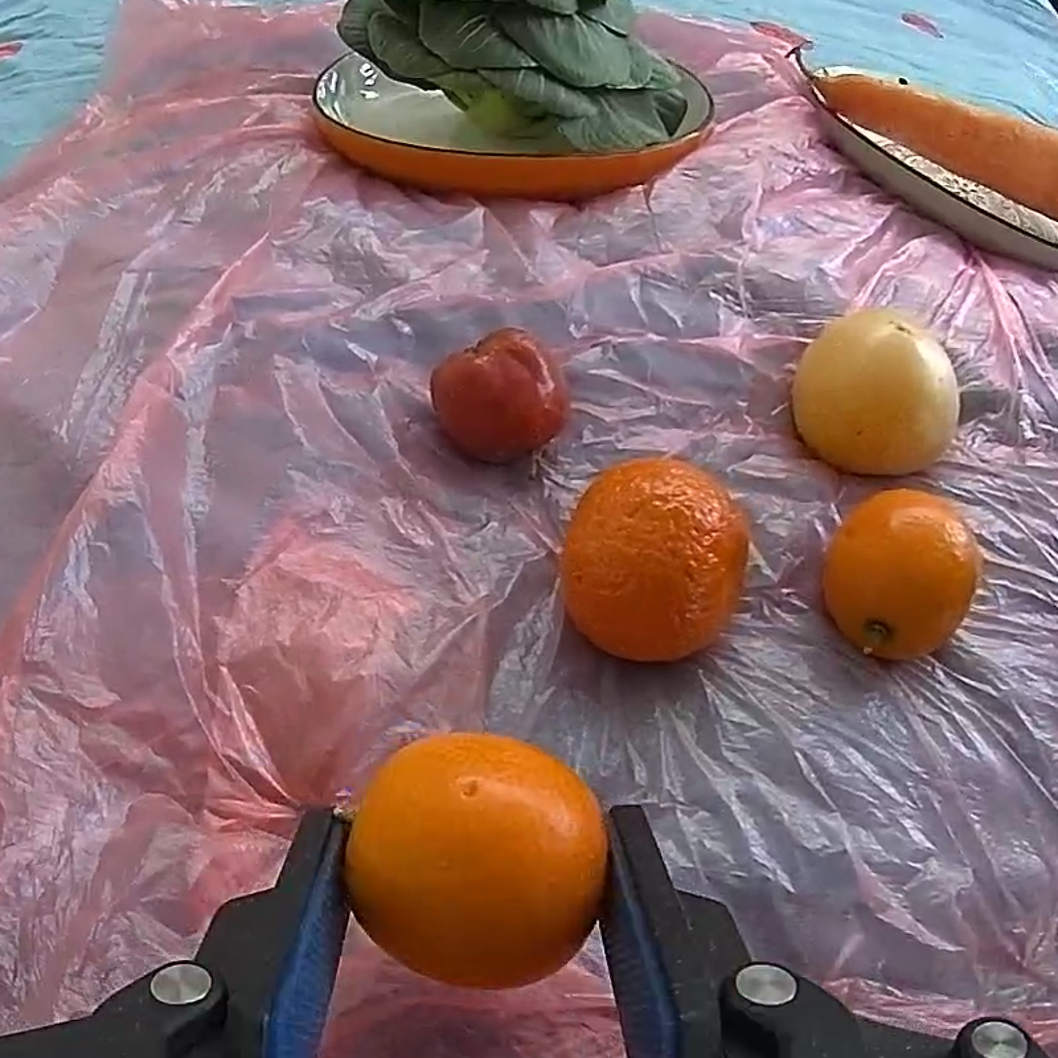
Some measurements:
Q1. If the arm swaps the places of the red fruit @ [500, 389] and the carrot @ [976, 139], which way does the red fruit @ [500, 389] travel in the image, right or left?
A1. right

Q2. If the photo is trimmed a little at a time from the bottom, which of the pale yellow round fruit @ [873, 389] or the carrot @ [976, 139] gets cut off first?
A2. the pale yellow round fruit

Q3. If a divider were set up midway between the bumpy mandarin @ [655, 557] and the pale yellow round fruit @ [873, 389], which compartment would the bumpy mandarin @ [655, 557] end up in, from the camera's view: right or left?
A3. left

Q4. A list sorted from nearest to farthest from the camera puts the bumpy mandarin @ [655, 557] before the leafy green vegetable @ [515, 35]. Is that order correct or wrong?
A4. correct

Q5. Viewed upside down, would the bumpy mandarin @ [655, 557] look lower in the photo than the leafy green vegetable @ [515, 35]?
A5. no

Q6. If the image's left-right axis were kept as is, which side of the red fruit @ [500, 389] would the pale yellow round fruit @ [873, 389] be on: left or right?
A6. right

